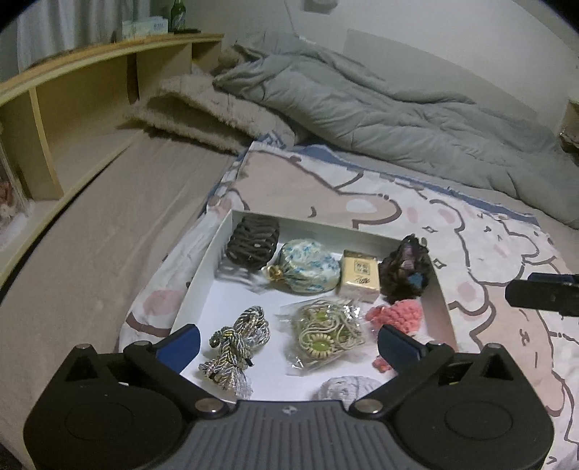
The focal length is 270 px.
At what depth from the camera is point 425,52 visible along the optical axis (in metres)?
0.833

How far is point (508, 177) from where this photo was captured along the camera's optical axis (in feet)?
2.348

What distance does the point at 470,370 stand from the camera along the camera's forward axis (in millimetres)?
68

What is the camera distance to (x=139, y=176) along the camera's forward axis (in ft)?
1.698

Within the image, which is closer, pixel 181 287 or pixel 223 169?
pixel 181 287

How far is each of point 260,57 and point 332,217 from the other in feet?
1.559

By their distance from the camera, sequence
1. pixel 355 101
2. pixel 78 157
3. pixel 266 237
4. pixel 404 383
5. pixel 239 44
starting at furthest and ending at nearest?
1. pixel 355 101
2. pixel 239 44
3. pixel 78 157
4. pixel 266 237
5. pixel 404 383

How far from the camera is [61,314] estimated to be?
275mm

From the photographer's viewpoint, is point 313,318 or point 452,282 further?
point 452,282

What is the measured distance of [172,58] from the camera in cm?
72.3

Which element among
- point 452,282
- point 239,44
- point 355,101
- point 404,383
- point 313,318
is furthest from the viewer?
point 355,101

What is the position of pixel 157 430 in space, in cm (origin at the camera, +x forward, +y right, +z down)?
(4.7, -3.0, 3.7)

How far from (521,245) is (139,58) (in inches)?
57.10

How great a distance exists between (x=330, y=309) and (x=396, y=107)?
869 mm

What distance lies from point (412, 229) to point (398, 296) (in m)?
0.201

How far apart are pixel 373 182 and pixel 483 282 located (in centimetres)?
33.0

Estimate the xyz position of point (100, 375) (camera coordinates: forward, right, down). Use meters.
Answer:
(0.064, -0.058, 0.034)

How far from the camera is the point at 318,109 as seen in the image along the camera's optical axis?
644 millimetres

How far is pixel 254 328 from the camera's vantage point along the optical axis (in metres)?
0.273

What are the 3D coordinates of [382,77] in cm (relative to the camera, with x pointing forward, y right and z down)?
(95.7, 41.9, -84.3)

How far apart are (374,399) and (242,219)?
0.354m

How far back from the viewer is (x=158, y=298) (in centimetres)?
30.0
